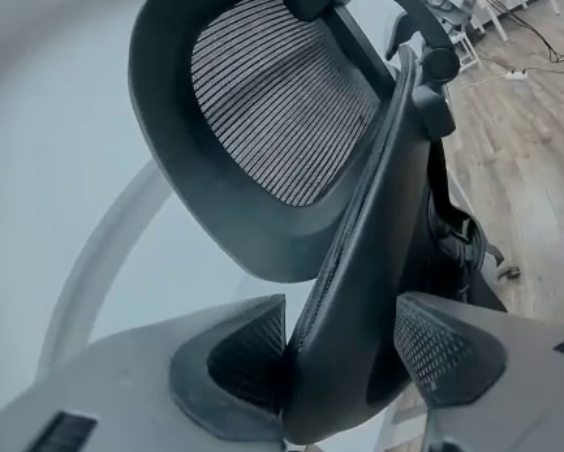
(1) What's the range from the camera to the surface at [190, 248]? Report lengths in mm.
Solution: Approx. 1008 millimetres.
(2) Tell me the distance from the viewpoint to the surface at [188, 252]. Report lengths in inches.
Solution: Approx. 39.3 inches.
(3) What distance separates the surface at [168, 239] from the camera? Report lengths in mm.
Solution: Approx. 963 millimetres.
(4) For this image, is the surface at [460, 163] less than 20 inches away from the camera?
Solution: No.
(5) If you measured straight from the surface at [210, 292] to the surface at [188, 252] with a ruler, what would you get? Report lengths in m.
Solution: Approx. 0.228 metres.
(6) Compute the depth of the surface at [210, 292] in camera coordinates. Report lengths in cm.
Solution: Approx. 102.0 centimetres.
